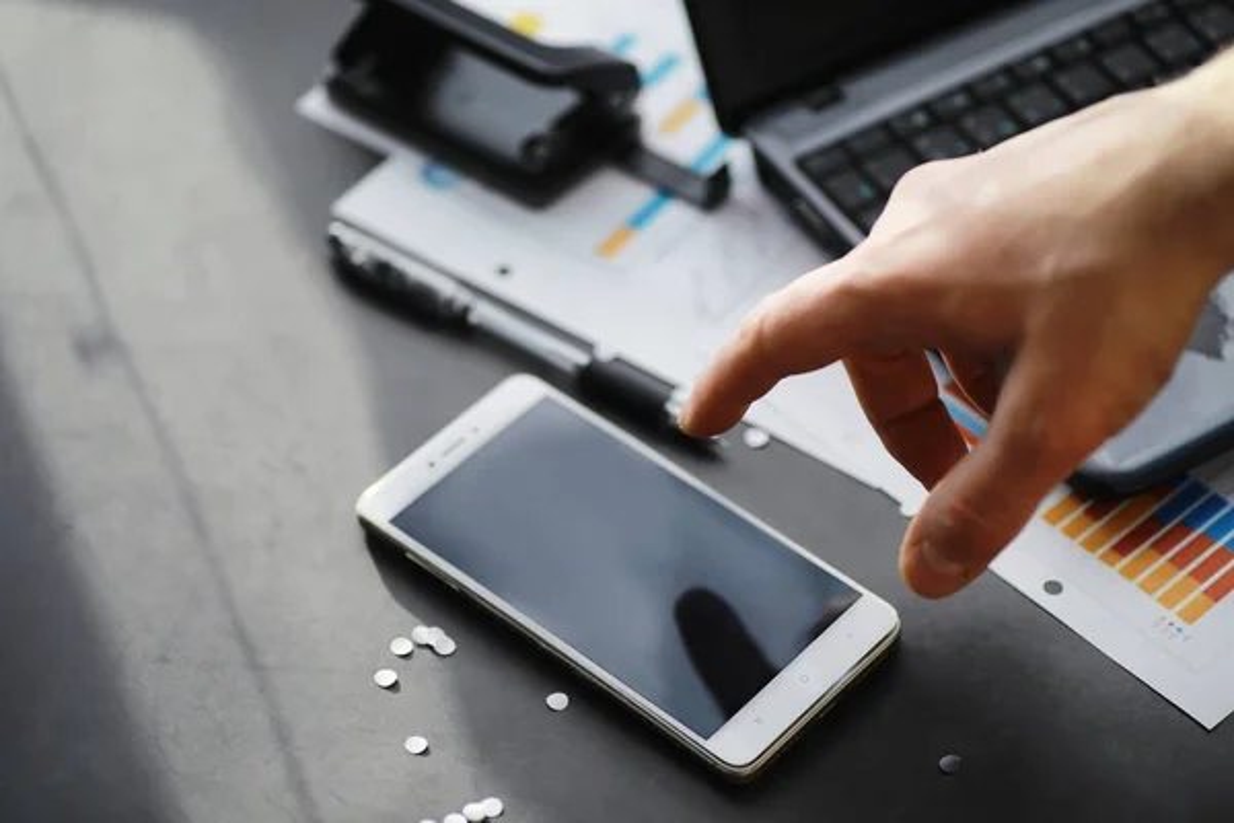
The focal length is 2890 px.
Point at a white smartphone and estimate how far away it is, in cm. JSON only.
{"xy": [632, 575], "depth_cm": 80.5}
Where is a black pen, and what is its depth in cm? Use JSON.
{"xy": [504, 326], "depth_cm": 88.9}
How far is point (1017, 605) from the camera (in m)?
0.804
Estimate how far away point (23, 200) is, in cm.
95.8
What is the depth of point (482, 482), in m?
0.832
